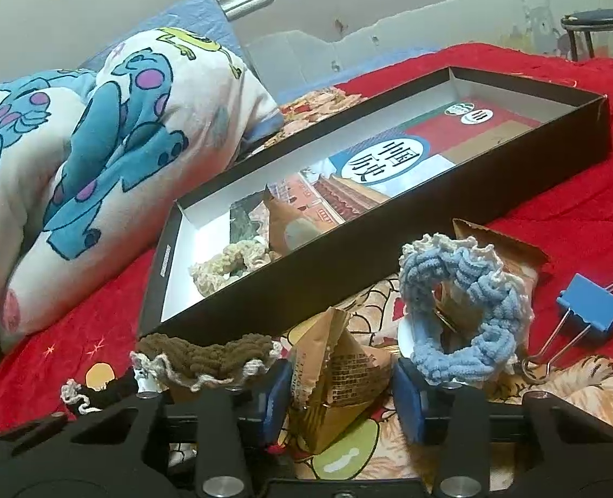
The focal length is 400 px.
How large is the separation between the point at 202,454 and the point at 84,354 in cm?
30.1

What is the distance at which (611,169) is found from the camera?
0.637 feet

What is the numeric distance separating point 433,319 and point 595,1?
5.806ft

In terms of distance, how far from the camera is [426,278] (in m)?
0.124

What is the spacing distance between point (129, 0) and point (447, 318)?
125.8cm

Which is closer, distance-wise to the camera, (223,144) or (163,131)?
(163,131)

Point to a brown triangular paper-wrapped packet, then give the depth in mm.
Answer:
(341, 379), 128 mm

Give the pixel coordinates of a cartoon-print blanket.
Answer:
(48, 158)

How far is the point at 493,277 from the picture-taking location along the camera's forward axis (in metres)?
0.107

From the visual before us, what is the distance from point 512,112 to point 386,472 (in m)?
0.301

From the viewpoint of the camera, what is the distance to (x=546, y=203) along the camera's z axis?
20.0 centimetres

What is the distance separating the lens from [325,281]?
20.8 centimetres

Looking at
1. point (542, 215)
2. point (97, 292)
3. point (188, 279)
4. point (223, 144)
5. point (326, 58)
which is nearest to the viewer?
point (542, 215)

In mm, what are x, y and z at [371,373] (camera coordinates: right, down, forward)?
(22, 42, 132)

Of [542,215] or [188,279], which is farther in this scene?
[188,279]

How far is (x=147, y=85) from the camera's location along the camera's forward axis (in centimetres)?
41.3

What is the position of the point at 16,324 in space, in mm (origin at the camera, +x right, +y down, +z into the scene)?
(-356, 84, 392)

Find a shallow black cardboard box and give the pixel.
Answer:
[389, 261]

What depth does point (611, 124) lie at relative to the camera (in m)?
0.215

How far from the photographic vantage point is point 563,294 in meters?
0.135
